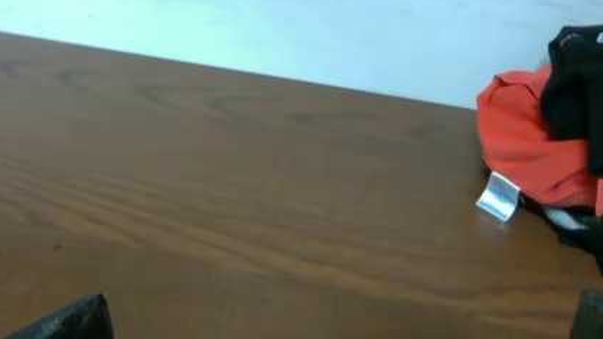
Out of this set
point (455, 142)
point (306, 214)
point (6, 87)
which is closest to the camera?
point (306, 214)

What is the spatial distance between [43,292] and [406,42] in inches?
18.04

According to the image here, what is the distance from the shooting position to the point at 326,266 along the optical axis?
35.0cm

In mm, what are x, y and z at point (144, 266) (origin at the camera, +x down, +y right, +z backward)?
(68, -110, -343)

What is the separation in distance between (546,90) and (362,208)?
0.627 feet

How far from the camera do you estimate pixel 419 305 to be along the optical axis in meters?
0.322

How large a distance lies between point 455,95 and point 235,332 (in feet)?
1.399

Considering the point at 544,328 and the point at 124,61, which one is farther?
the point at 124,61

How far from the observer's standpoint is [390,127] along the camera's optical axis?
0.541 m

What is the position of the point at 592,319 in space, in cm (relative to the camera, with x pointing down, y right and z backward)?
(2.8, 5.4, -8.3)

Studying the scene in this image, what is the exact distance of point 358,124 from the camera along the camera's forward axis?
1.772 ft

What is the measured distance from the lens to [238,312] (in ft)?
1.021

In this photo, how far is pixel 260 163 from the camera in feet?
1.513

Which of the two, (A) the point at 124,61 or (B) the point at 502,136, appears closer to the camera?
(B) the point at 502,136

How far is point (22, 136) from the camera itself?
18.93 inches

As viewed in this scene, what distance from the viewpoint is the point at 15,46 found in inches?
26.52

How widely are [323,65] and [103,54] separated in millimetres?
314

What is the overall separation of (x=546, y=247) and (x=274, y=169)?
0.251 metres

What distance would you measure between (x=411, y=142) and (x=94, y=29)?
0.475m

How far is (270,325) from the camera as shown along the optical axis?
303 millimetres

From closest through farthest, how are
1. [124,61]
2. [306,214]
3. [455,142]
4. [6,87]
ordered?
[306,214] → [455,142] → [6,87] → [124,61]

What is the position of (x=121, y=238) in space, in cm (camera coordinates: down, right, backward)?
(5.2, -13.4, -36.4)

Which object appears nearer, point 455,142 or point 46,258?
point 46,258
